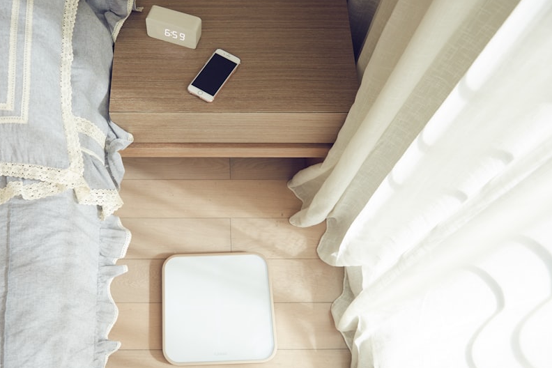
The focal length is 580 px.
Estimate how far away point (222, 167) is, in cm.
182.8
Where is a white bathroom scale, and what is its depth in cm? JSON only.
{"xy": [217, 309], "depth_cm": 166.1}
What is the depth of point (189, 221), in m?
1.76
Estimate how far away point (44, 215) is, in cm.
132.1
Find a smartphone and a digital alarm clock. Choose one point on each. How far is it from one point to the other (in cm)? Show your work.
Smartphone: pixel (214, 75), depth ≈ 136.7 cm
Digital alarm clock: pixel (173, 26), depth ≈ 137.5 cm
Gap in the image plane ≈ 15.1 cm
Depth gap = 137.5 - 136.7 = 0.8 cm
Distance = √(gap in the image plane² + depth gap²) = √(15.1² + 0.8²) = 15.1 cm
